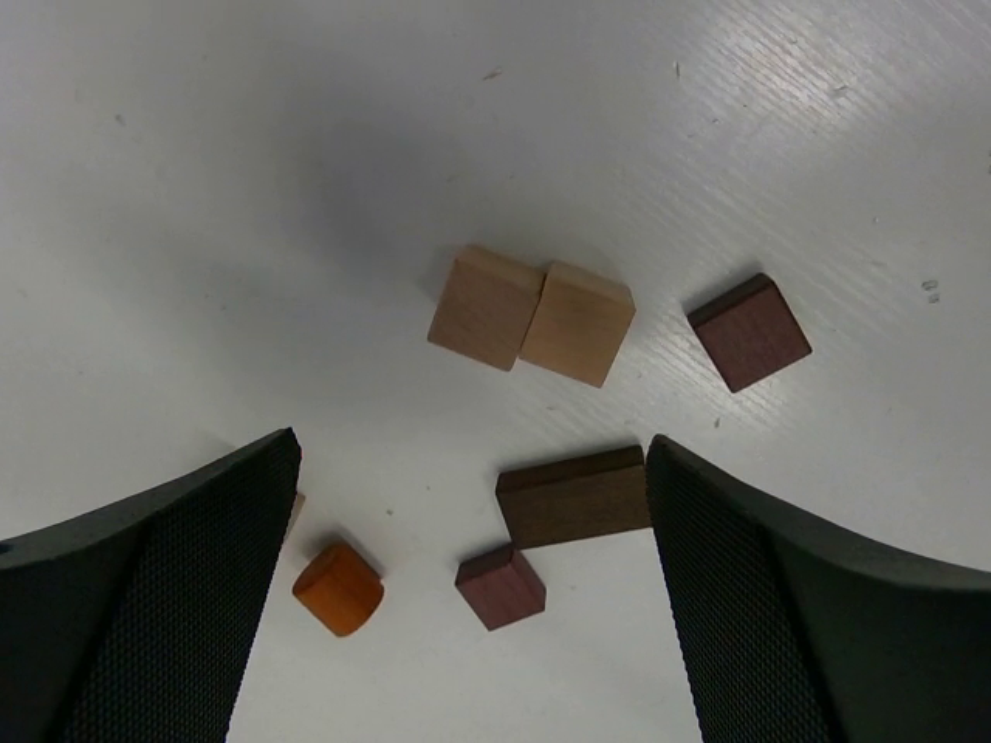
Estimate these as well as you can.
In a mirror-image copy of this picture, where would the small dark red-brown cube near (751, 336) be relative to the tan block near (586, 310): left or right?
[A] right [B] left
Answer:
[B] left
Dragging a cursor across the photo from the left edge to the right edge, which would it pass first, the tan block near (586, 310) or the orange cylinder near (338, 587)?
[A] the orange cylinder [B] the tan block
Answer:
[A] the orange cylinder
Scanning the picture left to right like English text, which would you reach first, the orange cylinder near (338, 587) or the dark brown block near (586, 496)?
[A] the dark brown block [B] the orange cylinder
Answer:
[B] the orange cylinder
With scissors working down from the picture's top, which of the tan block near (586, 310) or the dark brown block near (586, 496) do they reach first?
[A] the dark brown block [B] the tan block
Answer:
[B] the tan block
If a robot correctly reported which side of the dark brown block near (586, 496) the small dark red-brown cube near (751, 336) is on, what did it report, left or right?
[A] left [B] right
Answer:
[B] right
